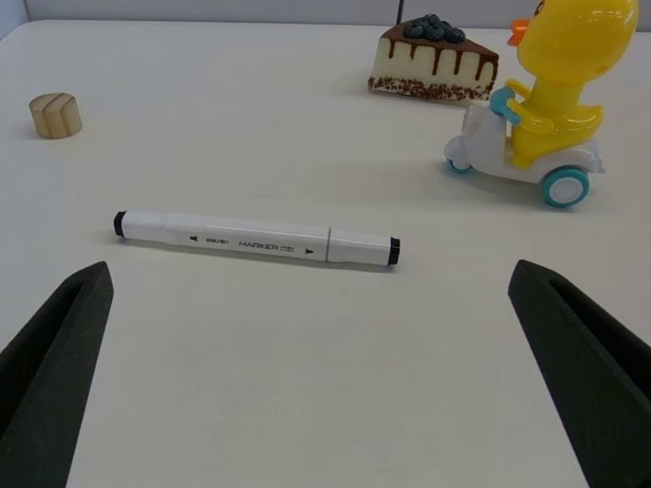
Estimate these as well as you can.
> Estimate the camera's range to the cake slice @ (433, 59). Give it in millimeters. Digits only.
404
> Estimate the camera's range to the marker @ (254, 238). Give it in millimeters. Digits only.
280
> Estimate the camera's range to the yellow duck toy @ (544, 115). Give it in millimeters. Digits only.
294
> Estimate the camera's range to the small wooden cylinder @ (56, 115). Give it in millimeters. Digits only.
370
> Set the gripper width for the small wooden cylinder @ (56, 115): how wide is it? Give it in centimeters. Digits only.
3.3
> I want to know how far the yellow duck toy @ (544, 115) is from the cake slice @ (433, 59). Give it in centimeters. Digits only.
14.1
